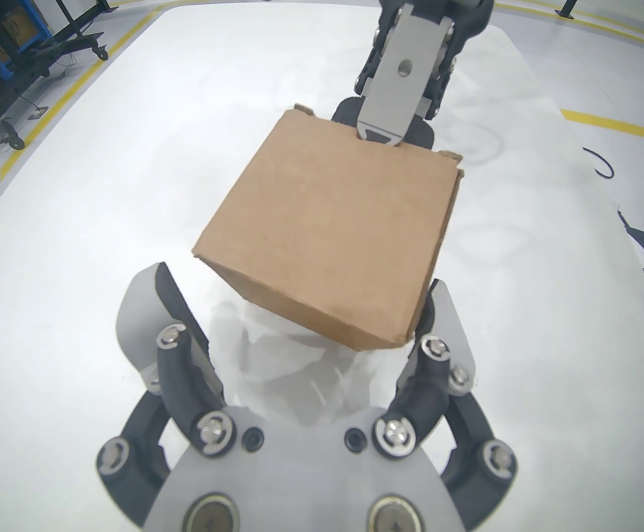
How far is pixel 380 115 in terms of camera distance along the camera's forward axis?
10.3cm

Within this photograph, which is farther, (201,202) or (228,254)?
(201,202)

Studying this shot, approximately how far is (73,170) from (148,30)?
32.2 cm

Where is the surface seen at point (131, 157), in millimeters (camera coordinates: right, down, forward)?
(-175, -111, 230)

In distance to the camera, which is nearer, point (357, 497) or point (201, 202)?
point (357, 497)

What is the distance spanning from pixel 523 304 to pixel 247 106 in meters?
0.318

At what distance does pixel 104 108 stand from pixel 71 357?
0.287 metres

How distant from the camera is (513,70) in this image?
0.990 feet

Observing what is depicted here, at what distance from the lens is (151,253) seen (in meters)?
0.186

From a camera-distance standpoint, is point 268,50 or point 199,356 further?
point 268,50

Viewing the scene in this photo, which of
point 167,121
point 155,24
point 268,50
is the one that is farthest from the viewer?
point 155,24

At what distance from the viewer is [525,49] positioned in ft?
4.851

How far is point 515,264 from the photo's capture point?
0.587ft

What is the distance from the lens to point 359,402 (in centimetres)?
14.2

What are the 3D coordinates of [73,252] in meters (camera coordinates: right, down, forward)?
(-0.191, -0.015, 0.186)

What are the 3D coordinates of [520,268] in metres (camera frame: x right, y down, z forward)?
(0.164, -0.001, 0.178)

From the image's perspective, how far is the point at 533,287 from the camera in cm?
17.1

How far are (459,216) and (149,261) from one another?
253 millimetres

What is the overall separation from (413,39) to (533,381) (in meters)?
0.200

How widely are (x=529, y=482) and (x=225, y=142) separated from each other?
34.6 centimetres

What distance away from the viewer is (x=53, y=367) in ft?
0.491

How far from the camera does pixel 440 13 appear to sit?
0.085 m

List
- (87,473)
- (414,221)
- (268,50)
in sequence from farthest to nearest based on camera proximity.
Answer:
(268,50) > (87,473) > (414,221)
